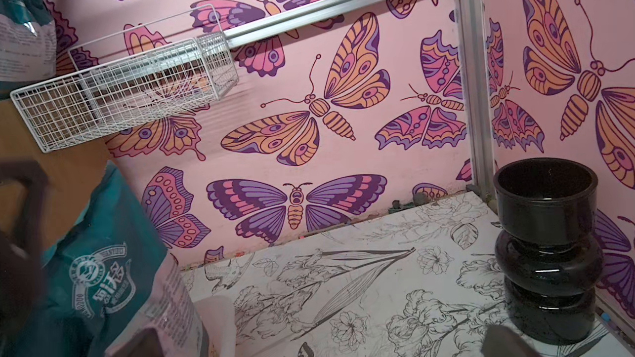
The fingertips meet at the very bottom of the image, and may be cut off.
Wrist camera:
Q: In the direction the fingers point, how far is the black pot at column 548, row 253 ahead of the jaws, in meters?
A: 0.212m.
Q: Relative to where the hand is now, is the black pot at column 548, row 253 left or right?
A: Right.
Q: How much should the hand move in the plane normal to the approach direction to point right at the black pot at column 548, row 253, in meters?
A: 0.235m to the right and 0.153m down.
